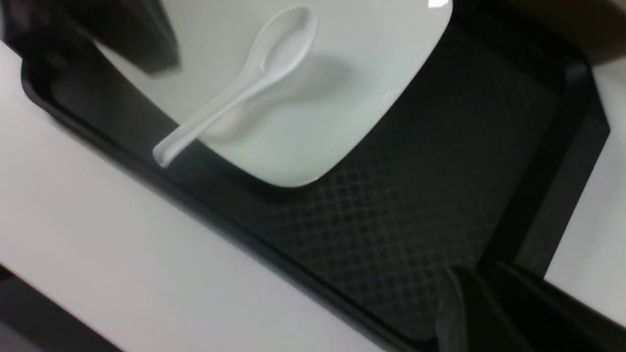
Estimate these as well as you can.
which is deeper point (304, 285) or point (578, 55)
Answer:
Point (578, 55)
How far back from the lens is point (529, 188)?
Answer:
14 inches
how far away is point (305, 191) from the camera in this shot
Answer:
13 inches
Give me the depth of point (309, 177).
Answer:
13 inches
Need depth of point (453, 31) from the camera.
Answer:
16 inches
